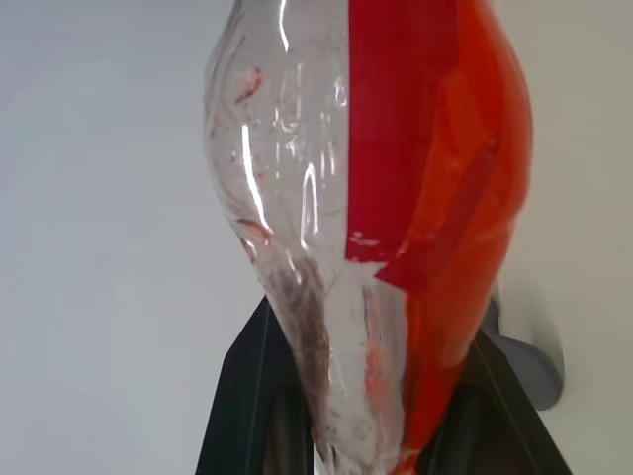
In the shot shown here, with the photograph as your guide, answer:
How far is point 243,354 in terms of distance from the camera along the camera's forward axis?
0.066m

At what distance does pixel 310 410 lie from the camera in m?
0.065

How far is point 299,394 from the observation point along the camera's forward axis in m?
0.062

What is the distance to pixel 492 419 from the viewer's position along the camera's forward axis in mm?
62

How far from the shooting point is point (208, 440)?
5.6 cm

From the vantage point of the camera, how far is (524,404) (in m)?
0.062
